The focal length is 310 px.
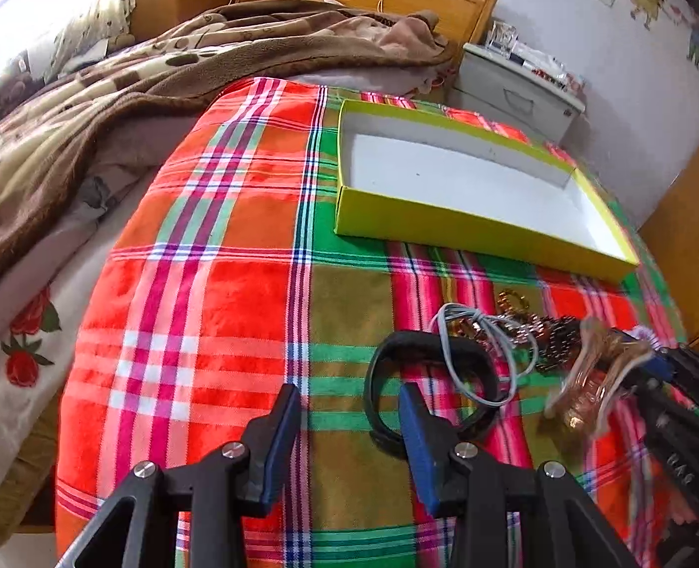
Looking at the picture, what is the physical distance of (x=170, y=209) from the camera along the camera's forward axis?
0.17 metres

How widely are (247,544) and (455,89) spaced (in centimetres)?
106.6

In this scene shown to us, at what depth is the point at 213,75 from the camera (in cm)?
35.4

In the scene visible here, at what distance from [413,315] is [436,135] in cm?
20.1

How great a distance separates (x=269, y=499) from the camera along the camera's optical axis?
6.0cm

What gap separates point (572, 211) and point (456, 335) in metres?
0.25

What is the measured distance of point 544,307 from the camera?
17.3 centimetres

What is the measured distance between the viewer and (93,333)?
0.384 feet

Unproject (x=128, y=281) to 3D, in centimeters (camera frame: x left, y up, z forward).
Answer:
(12.1, 0.4, 13.6)

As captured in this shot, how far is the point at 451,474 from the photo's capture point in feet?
0.22

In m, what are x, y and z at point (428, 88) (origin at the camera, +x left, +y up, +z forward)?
(-0.233, 0.591, 0.762)

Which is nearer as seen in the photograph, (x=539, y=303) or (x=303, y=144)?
(x=539, y=303)

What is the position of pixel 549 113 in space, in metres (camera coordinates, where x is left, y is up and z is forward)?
(-0.582, 0.520, 0.657)

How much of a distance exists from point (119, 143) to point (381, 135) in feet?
1.04

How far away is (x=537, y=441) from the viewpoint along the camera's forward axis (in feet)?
0.40

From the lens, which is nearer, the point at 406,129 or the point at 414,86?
the point at 406,129

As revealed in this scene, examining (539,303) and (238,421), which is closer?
(238,421)

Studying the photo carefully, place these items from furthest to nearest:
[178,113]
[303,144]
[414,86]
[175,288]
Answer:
[414,86] > [178,113] > [303,144] > [175,288]

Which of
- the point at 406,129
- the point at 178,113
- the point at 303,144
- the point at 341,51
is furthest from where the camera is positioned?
the point at 341,51

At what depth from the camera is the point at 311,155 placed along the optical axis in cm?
22.6

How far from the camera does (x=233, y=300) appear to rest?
0.459 feet

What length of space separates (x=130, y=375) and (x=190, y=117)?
371 mm

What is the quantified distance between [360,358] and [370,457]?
45 millimetres
